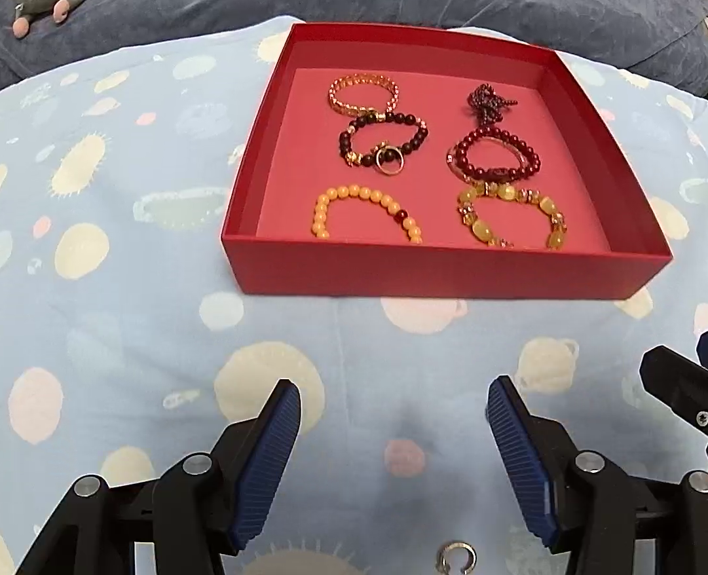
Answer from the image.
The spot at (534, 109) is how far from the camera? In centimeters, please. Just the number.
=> 31.5
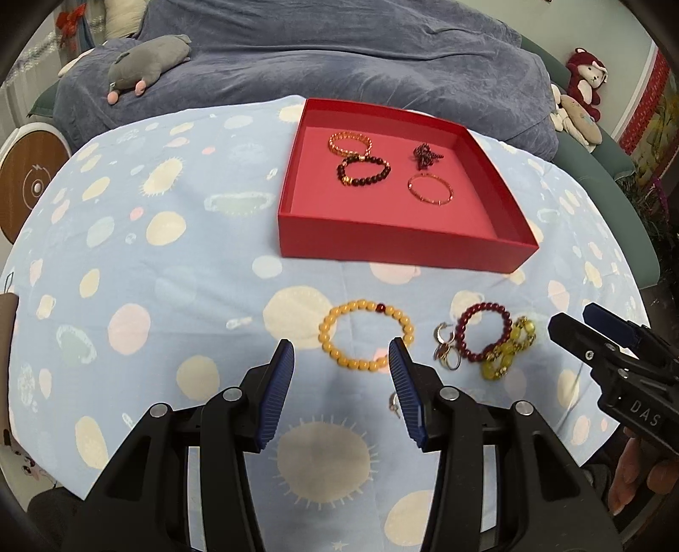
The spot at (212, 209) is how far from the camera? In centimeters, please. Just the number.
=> 23.4
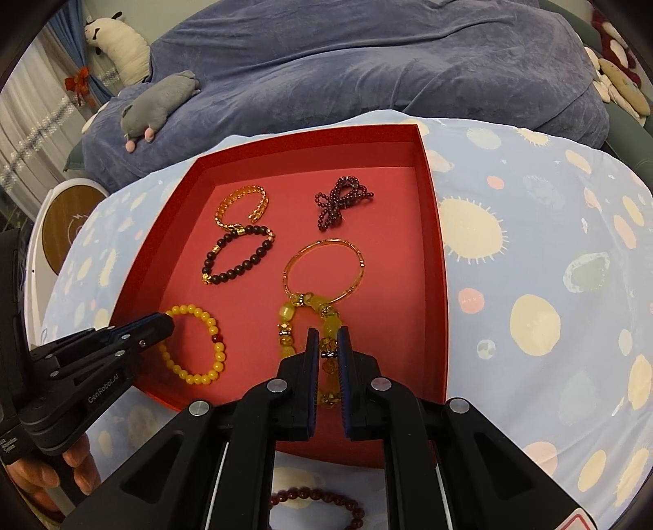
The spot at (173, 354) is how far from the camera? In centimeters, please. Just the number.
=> 17.9
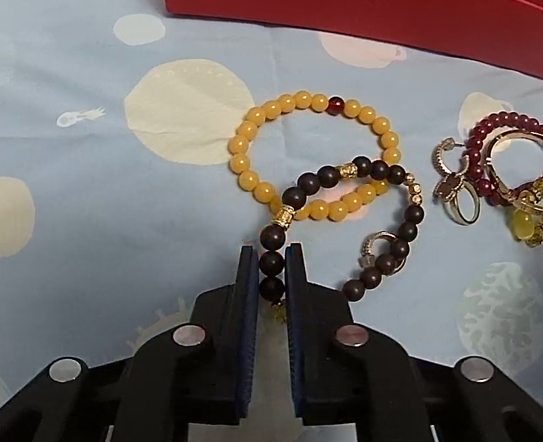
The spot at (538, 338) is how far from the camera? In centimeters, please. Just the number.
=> 15.0
